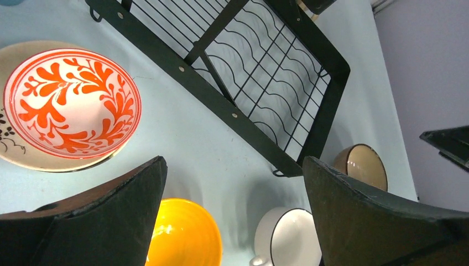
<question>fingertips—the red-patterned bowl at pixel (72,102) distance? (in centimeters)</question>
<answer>22.8 centimeters.</answer>
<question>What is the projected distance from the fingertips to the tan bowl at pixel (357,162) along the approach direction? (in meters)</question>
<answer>0.191 meters.</answer>
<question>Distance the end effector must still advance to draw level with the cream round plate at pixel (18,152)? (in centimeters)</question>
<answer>5.8 centimeters.</answer>
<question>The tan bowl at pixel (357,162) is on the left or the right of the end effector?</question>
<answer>Right.</answer>
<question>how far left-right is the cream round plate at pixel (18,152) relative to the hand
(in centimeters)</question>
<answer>Left: 22.1 centimeters.</answer>
